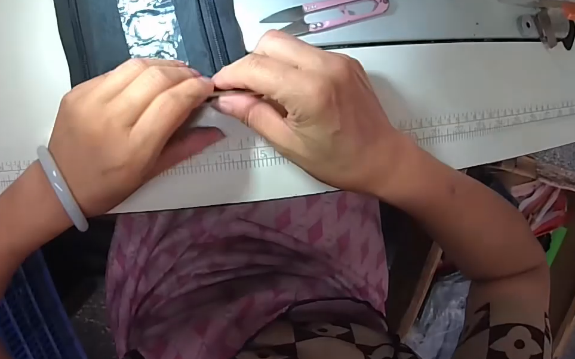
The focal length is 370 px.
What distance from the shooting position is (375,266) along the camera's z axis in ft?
1.753

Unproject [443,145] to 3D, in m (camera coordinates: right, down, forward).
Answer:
(0.139, -0.025, 0.303)

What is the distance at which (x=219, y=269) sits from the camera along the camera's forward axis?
0.432 m

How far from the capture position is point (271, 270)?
42.1 cm

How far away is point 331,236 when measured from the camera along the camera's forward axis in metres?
0.482

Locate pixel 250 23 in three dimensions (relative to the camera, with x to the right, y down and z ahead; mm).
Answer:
(-26, -118, 260)

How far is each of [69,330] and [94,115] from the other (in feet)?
2.462

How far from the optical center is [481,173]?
69.5 cm

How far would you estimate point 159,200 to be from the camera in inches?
10.99

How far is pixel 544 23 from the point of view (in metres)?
0.296

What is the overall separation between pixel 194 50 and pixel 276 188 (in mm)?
122

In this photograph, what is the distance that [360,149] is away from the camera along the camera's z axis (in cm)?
21.8

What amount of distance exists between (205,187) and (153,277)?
0.708ft

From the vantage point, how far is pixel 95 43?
23.7cm

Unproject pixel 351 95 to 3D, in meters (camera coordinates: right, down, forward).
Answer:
(0.038, -0.047, 0.208)

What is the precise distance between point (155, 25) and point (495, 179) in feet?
2.248
